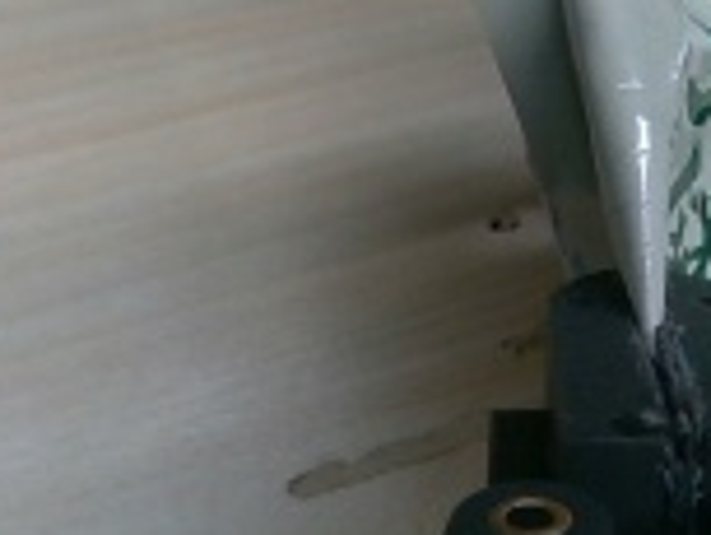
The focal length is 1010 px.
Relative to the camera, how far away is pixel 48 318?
17.9 cm

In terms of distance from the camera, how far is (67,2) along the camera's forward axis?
0.687 ft

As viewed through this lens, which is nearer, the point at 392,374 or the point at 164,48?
the point at 392,374

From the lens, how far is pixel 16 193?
0.622 feet

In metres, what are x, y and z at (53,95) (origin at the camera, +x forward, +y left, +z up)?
(0.200, 0.054, 0.031)

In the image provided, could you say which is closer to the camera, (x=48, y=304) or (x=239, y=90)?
(x=48, y=304)

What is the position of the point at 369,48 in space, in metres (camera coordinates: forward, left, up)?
(0.210, -0.004, 0.044)

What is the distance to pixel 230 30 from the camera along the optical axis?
20.9 cm

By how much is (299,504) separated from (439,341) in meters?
0.038

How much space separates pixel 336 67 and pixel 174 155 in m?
0.037

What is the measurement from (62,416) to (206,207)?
0.044 metres

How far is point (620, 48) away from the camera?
9.4 centimetres

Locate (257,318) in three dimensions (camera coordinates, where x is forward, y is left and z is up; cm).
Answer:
(18.1, 1.6, -0.9)

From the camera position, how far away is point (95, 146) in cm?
19.5

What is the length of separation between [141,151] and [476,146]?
6.2 cm

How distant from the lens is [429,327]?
0.599ft

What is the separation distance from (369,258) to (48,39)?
74 millimetres

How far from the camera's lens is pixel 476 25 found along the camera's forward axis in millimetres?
215

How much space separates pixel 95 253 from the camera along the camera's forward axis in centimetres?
18.5
